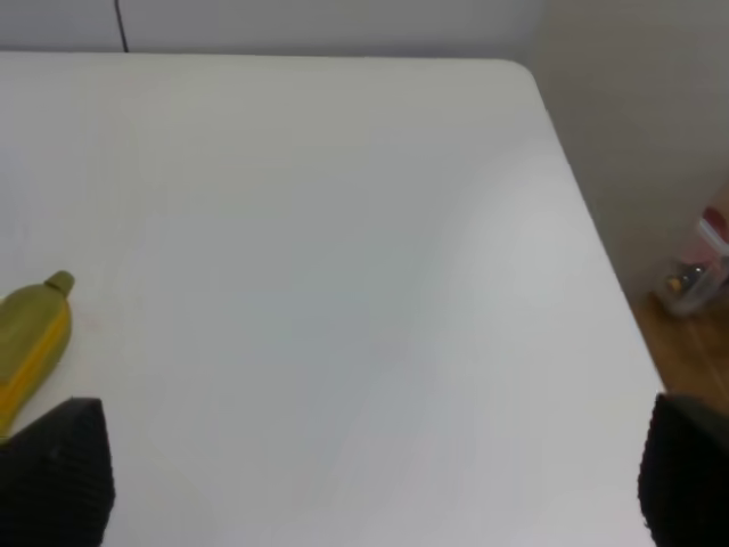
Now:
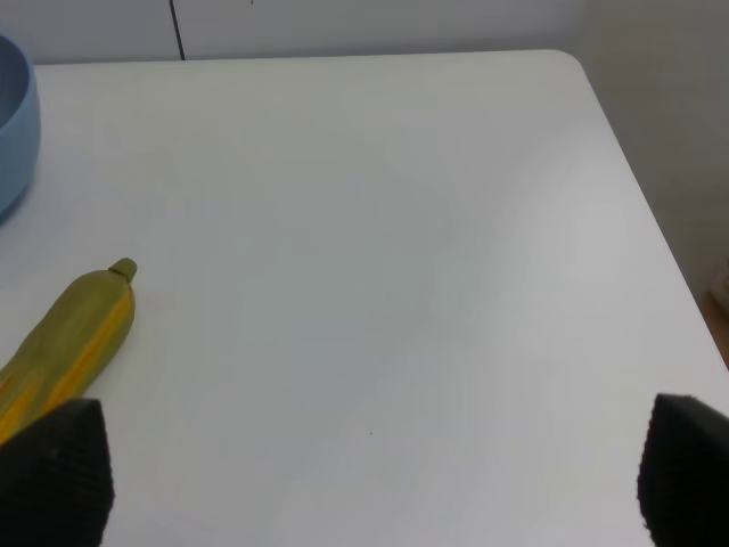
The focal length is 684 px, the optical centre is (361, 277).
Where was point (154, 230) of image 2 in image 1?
[95, 237]
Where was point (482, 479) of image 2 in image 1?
[420, 502]
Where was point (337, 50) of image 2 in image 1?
[291, 50]
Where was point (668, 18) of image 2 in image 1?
[619, 30]
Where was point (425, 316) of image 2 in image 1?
[371, 333]
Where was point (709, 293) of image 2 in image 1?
[650, 293]
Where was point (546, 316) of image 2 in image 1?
[488, 335]
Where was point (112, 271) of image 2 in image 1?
[48, 286]
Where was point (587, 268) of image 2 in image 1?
[530, 287]
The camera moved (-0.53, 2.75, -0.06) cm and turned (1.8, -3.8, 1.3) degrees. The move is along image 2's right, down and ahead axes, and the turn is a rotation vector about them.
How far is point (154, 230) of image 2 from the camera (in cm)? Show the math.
Match in image 1: (95, 237)
Lens distortion: small
Without the rotation = (95, 237) rotated by (-1.8, 3.8, -1.3) degrees = (146, 265)
Shift in y = 265 - 230 = 35 px
Pixels from centre = 265 - 277 = -12 px
Depth = (focal length · move down - pixels from centre · move ahead) / shift = (684 · 2.75 - (-12) · (-0.06)) / 35 = (1881 - 0.72) / 35 = 1880.28 / 35 = 53.7 cm
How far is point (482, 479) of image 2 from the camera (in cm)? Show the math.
Match in image 1: (420, 502)
Lens distortion: small
Without the rotation = (420, 502) rotated by (-1.8, 3.8, -1.3) degrees = (472, 526)
Shift in y = 526 - 479 = 47 px
Pixels from centre = 526 - 277 = 249 px
Depth = (focal length · move down - pixels from centre · move ahead) / shift = (684 · 2.75 - 249 · (-0.06)) / 47 = (1881 - (-14.94)) / 47 = 1895.94 / 47 = 40.3 cm
